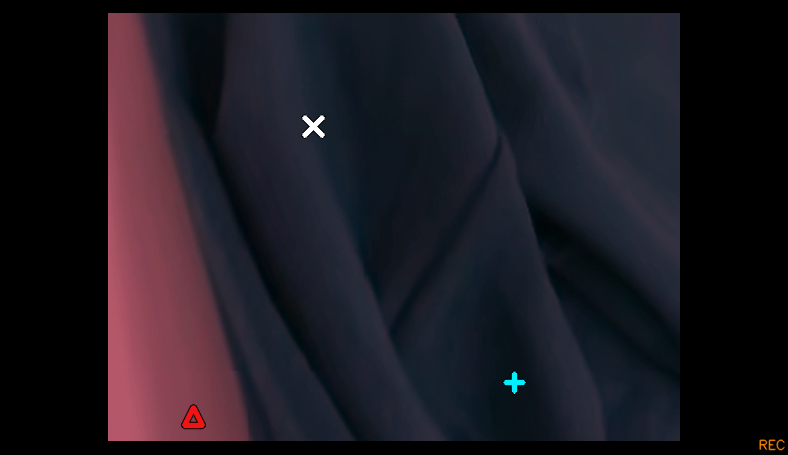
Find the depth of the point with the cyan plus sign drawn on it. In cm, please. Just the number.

29.6

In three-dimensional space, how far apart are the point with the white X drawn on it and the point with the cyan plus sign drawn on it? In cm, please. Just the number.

8.5

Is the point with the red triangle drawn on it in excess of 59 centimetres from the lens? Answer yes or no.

No.

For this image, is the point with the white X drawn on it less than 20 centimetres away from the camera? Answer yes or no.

No.

